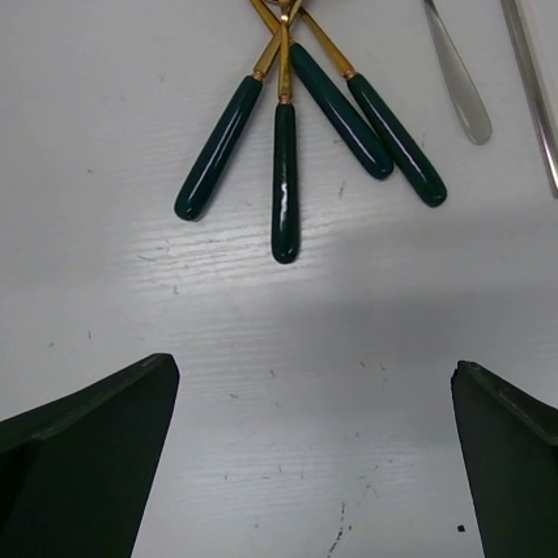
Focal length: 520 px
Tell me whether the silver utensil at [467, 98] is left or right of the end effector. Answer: Right.
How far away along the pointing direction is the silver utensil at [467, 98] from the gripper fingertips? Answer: 182 mm.
